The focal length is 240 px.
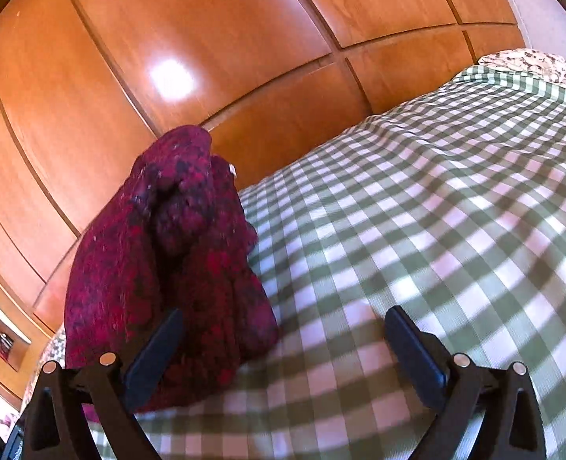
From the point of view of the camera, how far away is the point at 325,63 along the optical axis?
1.444 ft

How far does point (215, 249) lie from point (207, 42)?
46.7 cm

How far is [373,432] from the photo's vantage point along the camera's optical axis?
76 millimetres

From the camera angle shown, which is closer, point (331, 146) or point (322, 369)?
point (322, 369)

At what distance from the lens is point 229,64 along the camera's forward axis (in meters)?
0.412

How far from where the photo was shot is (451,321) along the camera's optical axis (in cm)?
10.0

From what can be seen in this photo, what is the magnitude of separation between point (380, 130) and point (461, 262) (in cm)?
27.1

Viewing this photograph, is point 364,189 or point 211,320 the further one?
point 364,189

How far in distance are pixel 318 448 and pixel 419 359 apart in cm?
6.5

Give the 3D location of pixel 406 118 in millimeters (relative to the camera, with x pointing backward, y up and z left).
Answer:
(-340, 187, -204)

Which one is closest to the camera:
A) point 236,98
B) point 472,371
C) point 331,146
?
point 472,371

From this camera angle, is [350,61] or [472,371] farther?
[350,61]

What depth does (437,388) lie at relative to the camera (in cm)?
5.7

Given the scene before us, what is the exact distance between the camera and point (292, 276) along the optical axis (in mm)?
190

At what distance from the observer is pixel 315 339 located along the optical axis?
0.134 meters

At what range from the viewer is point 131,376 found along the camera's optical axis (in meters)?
0.059

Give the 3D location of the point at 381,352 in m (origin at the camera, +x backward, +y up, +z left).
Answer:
(-0.107, -0.062, -0.051)

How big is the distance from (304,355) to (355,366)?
0.108ft

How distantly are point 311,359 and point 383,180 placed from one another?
0.620 ft

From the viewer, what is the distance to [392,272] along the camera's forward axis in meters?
0.145

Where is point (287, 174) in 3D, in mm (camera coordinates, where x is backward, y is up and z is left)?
(-370, 85, -7)

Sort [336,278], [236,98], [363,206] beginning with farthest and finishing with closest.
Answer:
[236,98]
[363,206]
[336,278]

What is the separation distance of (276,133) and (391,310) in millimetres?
485
